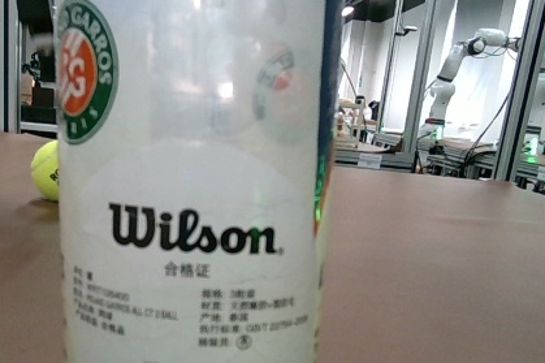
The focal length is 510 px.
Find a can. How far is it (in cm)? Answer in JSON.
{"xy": [193, 164], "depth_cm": 9.5}
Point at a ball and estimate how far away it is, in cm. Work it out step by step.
Location: (44, 168)
Edges: (44, 145), (44, 195)
Apparent size = 195 − 145 = 50 px
Real size ≈ 5.7 cm
Depth = focal length × real size ÷ apparent size = 510 × 5.7 ÷ 50 = 58.1 cm
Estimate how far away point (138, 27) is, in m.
0.091
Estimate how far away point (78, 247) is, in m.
0.106
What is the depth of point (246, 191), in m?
0.097
